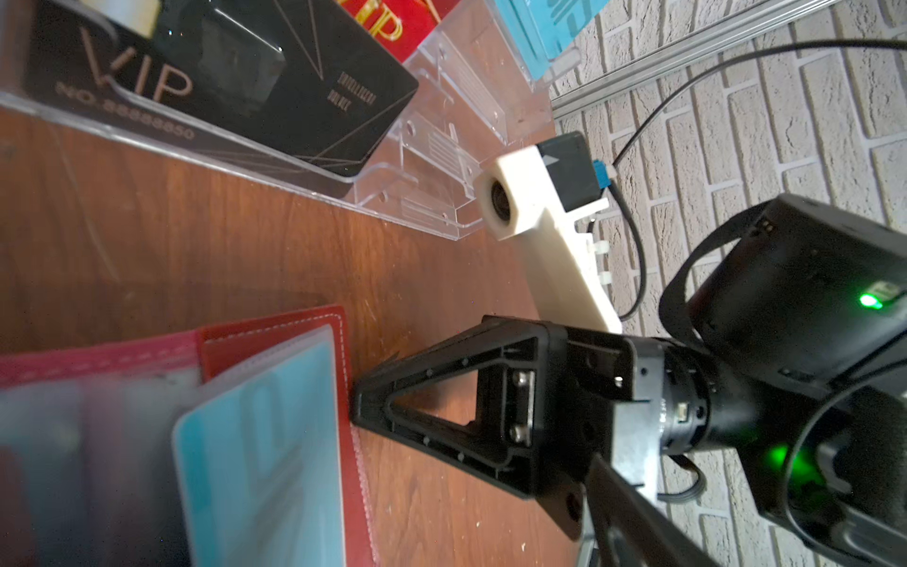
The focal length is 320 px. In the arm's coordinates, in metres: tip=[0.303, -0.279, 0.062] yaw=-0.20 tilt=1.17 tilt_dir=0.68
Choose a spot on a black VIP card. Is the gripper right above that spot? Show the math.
Black VIP card: at (275, 69)
Where the gripper would land: (343, 467)
Error right in the image ≈ -0.060 m
Error up in the image ≈ 0.100 m
Image right, in the arm's axes = (cos(yaw), sin(yaw)) = (cos(-0.20), sin(-0.20)) = (0.980, -0.199)
Image up, in the arm's axes = (-sin(yaw), cos(yaw)) = (0.199, 0.980)
Move = error right × image right + error up × image up = -0.060 × (0.980, -0.199) + 0.100 × (0.199, 0.980) = (-0.039, 0.110) m
Goal = tip + move = (0.303, -0.279) + (-0.039, 0.110) = (0.264, -0.169) m
Length of the move = √((-0.039)² + 0.110²) = 0.117 m
Lined up (within 0.02 m)? 0.117 ≥ 0.02, so no
